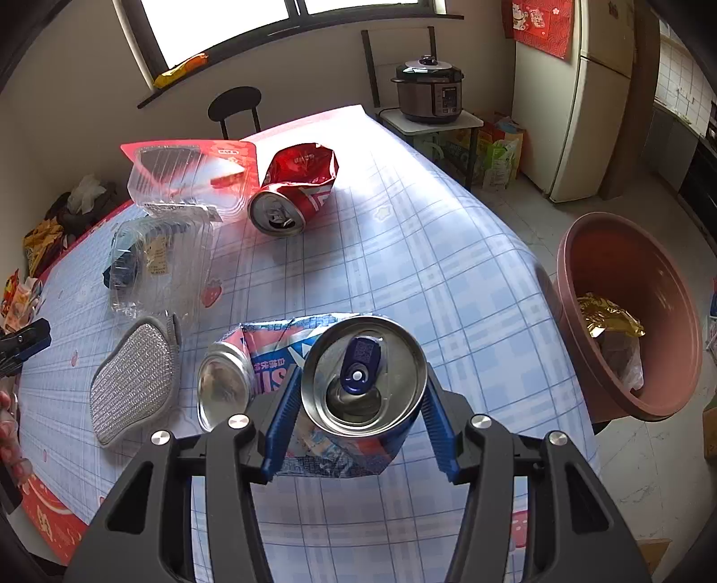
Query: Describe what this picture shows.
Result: A gripper holds a can above a table with a blue checked cloth, where crushed cans and clear plastic containers lie, with a bin, a fridge and a cooker around the room.
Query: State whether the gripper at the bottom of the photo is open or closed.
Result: The gripper is partly open, with its jaws on either side of a can.
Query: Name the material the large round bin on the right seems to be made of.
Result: Reddish-brown plastic
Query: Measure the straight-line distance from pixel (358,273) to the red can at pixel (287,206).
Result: My estimate is 81 mm.
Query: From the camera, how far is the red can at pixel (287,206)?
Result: Close to 213 mm.
